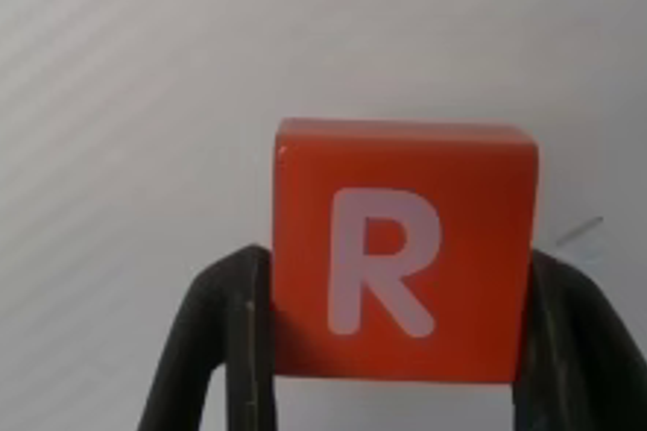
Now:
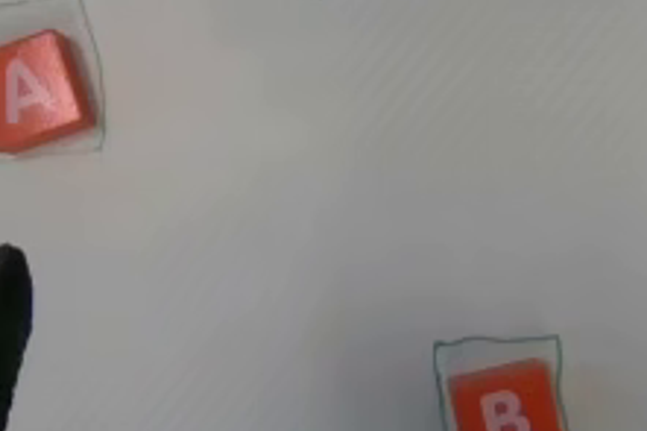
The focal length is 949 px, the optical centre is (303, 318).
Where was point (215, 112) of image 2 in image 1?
out of view
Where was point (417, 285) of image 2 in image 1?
out of view
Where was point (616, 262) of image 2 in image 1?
[25, 410]
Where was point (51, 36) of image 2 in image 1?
out of view
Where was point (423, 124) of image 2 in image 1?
out of view
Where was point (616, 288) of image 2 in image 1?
out of view
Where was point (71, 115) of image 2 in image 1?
out of view
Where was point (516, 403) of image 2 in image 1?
out of view
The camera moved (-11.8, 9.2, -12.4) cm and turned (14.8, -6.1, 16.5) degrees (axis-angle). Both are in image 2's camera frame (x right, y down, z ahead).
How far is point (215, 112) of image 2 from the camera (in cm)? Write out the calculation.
Match in image 1: out of view, so can't triangulate
Estimated depth: about 29.7 cm
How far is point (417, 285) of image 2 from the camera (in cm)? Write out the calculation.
Match in image 1: out of view, so can't triangulate
Estimated depth: about 29.9 cm
